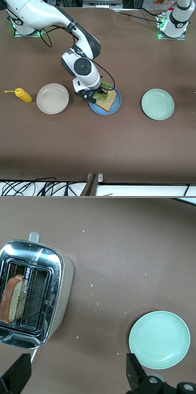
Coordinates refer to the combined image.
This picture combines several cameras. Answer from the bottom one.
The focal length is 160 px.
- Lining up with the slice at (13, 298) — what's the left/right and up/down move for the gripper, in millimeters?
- Left 146 mm and up 41 mm.
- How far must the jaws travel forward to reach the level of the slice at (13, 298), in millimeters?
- 171 mm.
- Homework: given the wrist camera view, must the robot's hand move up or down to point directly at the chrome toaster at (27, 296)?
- Up.
